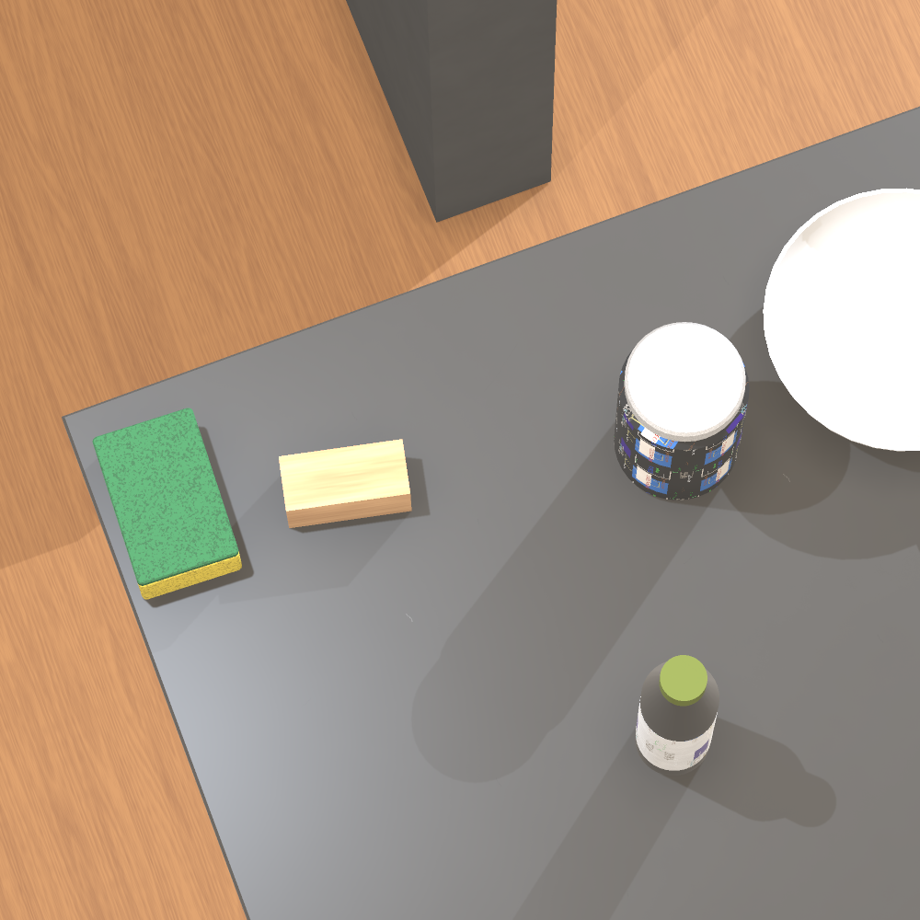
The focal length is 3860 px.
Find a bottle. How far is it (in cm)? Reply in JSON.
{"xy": [676, 716], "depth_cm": 246.0}
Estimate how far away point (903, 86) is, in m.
3.636
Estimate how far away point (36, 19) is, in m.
3.666
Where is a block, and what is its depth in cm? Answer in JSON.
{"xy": [345, 483], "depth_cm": 260.7}
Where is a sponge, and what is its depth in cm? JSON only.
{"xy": [167, 503], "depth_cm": 260.3}
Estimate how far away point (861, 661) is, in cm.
260.6
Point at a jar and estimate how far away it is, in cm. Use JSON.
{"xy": [681, 410], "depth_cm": 251.8}
